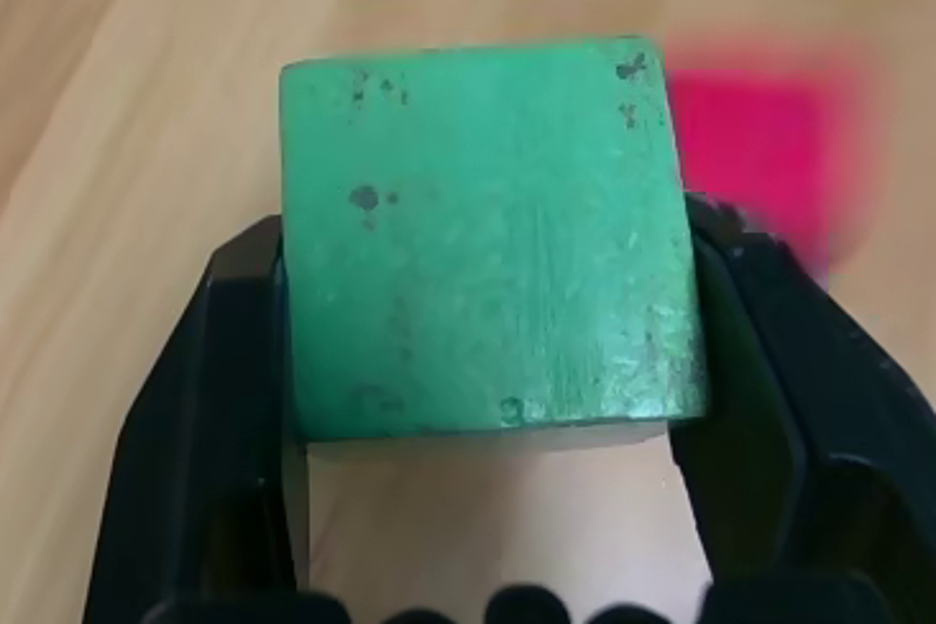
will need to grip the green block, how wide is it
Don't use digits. four centimetres
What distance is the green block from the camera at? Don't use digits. ten centimetres
